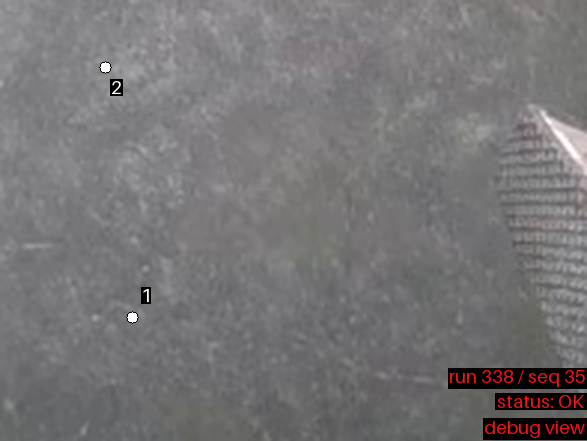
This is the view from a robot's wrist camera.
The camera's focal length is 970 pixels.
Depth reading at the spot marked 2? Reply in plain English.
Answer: The depth is 222 mm.
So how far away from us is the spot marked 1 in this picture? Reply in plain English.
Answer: Approximately 203 mm.
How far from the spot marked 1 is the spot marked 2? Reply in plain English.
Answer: Estimated: 61 mm.
